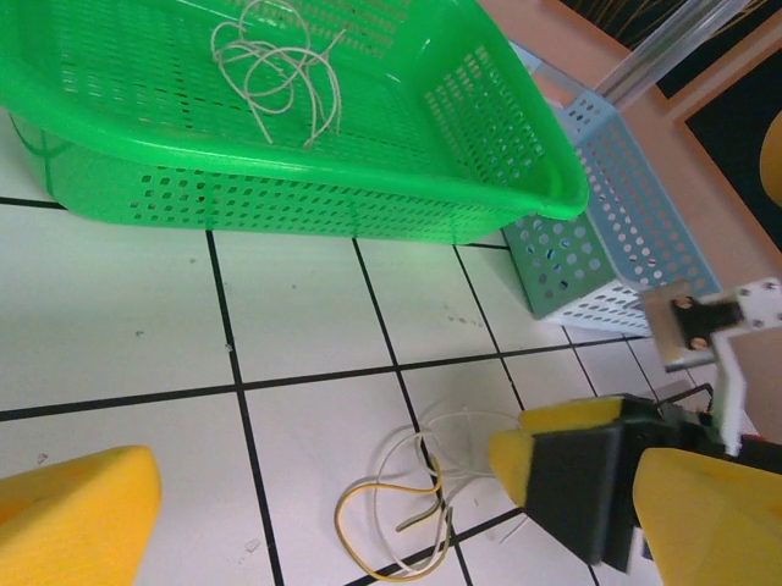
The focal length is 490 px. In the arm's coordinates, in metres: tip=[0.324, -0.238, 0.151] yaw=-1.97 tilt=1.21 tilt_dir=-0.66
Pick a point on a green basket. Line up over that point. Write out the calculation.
Green basket: at (449, 149)
Where the gripper would land: (187, 567)
Gap right in the image ≈ 0.138 m
Gap up in the image ≈ 0.345 m
Image right, in the arm's axes = (cos(yaw), sin(yaw)) = (cos(-1.97), sin(-1.97)) = (-0.389, -0.921)
Image up, in the arm's axes = (-sin(yaw), cos(yaw)) = (0.921, -0.389)
Move = gap right × image right + gap up × image up = 0.138 × (-0.389, -0.921) + 0.345 × (0.921, -0.389) = (0.264, -0.261) m
Goal = tip + move = (0.324, -0.238) + (0.264, -0.261) = (0.588, -0.499) m
Distance to move = √(0.264² + (-0.261)²) = 0.371 m
Lined up already (within 0.02 m)? 0.371 ≥ 0.02, so no
